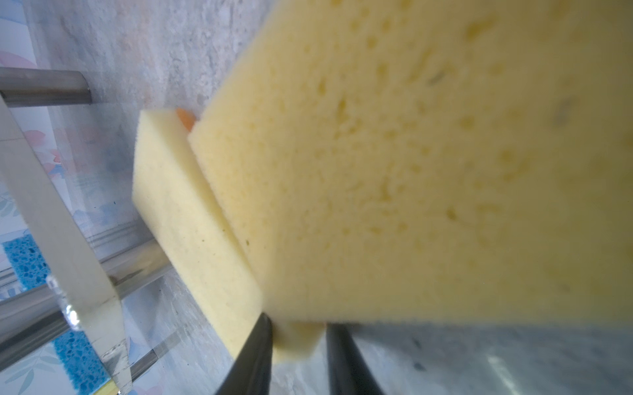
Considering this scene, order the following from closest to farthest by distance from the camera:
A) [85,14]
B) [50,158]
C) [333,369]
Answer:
[333,369]
[85,14]
[50,158]

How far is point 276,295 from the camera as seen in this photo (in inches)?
3.06

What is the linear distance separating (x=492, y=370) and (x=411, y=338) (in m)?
0.021

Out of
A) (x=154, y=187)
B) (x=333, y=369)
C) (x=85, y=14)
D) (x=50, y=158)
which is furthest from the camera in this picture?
(x=50, y=158)

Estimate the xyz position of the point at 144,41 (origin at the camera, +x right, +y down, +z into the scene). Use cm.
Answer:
(-7.9, -7.5, 11.4)

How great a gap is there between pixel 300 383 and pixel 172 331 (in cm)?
23.8

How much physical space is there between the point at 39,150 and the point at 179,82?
0.481 m

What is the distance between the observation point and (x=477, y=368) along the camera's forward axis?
0.066 m

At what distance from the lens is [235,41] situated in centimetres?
8.0

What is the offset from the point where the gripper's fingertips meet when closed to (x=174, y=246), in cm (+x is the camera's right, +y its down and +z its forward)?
(-6.7, -2.6, 2.6)

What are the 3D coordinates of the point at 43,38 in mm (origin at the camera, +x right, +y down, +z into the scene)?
(-250, -147, 216)

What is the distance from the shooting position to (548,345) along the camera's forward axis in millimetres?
53

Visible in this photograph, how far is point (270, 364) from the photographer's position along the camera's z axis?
82mm

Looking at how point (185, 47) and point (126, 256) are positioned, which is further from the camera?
point (126, 256)

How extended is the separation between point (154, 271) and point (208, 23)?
127 millimetres

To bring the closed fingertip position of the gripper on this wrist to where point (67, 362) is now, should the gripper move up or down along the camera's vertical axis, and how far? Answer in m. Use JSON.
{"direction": "down", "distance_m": 0.056}

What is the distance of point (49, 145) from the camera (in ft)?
1.270

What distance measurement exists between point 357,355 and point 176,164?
0.092 m

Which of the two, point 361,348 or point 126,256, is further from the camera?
point 126,256

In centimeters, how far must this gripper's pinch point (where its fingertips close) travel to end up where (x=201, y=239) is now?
5.4

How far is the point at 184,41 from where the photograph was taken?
96 millimetres

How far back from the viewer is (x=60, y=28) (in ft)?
0.586

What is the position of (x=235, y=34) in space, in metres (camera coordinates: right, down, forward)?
(-0.023, -0.055, 0.079)

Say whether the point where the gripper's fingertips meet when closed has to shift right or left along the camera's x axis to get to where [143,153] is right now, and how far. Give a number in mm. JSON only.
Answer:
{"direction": "left", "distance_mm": 72}

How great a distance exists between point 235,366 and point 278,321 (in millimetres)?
21

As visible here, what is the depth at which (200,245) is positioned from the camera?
0.330ft

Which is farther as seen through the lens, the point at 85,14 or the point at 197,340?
the point at 197,340
